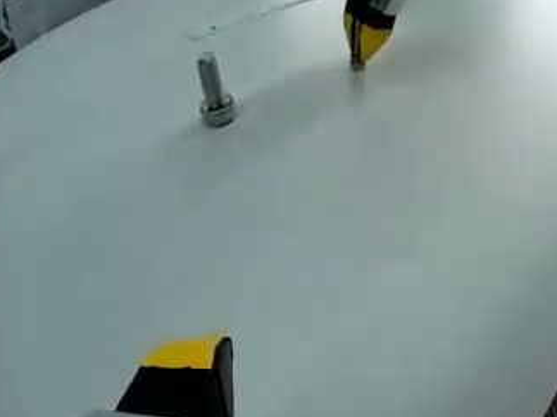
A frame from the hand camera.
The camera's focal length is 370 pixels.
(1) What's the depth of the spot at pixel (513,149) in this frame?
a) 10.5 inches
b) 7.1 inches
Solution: a)
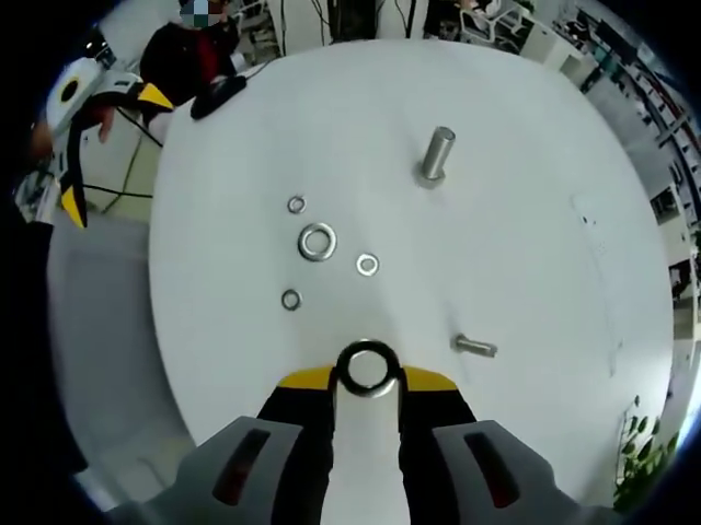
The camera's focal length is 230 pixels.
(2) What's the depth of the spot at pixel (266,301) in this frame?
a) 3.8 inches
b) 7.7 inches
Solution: b)
